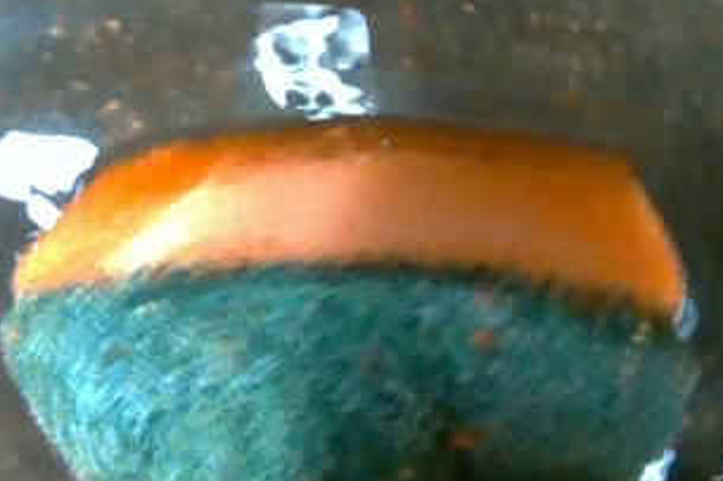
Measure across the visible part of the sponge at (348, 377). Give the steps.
Physical span ≈ 7.2 cm
Endpoints: (15, 377), (695, 377)
Span in pixels = 695 − 15 = 680 px
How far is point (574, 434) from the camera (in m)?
0.071
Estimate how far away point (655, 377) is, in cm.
7.5
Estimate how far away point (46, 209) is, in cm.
8.6
